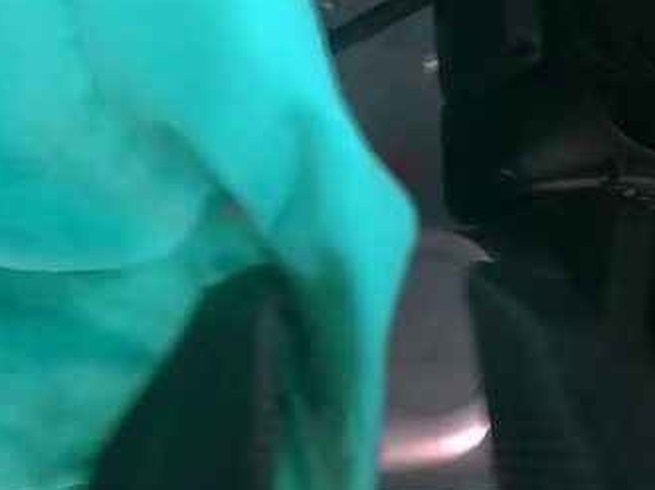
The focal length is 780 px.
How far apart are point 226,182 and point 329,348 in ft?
0.073

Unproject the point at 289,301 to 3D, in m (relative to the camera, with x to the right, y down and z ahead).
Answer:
(-0.004, 0.006, 0.089)

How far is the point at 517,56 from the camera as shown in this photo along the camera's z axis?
0.889ft

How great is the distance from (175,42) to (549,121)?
0.206 meters

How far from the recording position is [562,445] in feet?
0.235

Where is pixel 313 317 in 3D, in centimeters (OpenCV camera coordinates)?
(-0.2, 0.8, 8.9)

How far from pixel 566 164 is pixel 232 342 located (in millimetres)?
218

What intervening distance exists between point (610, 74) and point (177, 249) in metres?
0.189

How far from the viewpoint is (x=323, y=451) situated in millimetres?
95

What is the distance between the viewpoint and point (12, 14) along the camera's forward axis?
0.283ft

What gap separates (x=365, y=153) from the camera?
88 millimetres

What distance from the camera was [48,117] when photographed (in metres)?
0.090

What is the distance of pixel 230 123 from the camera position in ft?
0.276

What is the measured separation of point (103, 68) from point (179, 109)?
0.010m

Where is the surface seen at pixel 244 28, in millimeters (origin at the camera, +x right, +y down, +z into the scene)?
(-9, -23, 81)

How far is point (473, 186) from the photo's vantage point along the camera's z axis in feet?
0.981

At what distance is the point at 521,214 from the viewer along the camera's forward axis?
29.0 cm

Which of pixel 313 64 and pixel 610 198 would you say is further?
pixel 610 198

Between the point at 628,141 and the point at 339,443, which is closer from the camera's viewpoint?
the point at 339,443

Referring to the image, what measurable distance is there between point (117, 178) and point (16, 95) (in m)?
0.016
